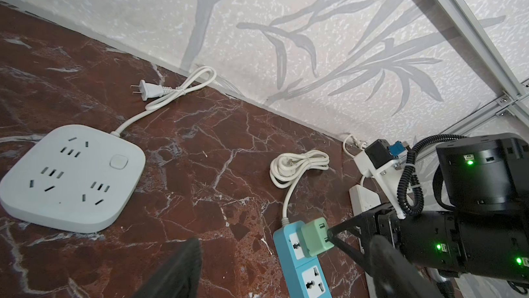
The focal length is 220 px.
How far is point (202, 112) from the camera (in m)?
0.415
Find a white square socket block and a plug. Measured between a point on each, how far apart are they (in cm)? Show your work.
White square socket block: at (70, 177), depth ≈ 22.7 cm
Plug: at (316, 237), depth ≈ 31.8 cm
Difference across the image ≈ 28.7 cm
Depth difference = 31.8 − 22.7 = 9.1 cm
Distance = √(difference across the image² + depth difference²) = √(28.7² + 9.1²) = 30.1 cm
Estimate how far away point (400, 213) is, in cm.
25.8
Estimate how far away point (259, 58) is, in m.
0.481
